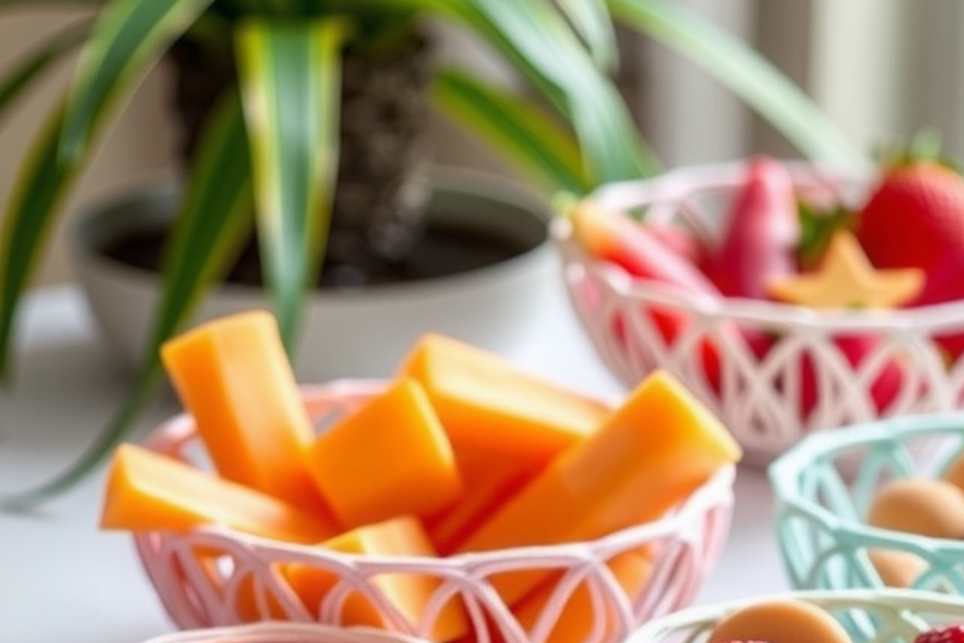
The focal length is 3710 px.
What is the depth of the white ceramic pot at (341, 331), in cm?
103.0
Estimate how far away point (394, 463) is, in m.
0.82
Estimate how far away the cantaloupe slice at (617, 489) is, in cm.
81.3
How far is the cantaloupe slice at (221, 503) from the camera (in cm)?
81.1
